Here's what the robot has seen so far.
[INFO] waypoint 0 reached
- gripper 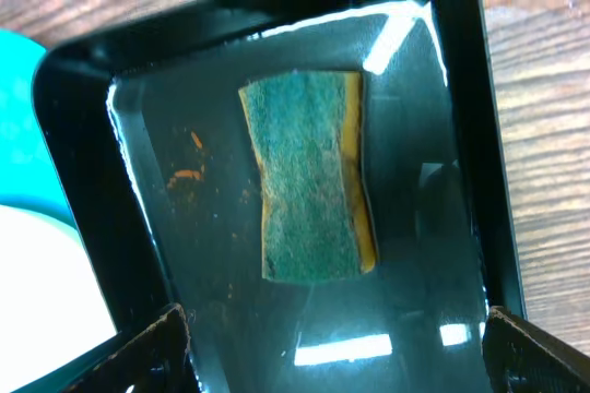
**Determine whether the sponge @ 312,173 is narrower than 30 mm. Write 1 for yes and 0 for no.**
0

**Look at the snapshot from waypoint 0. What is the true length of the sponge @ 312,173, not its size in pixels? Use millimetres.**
94 mm

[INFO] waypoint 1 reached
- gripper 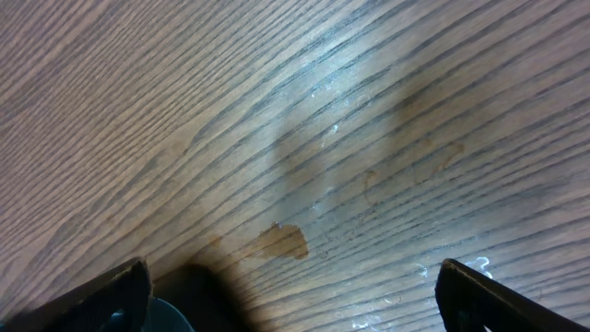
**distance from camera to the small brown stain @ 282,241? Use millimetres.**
188 mm

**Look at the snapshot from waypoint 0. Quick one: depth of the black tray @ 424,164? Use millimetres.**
176 mm

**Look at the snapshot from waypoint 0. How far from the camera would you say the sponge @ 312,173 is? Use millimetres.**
157 mm

